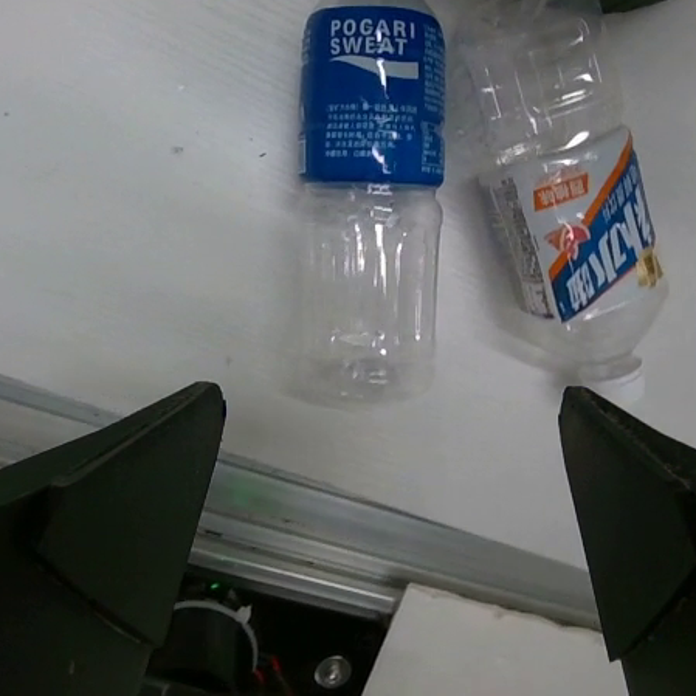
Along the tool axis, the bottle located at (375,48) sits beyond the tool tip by 15.3 cm.
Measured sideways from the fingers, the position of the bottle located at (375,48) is 0.9 cm to the left.
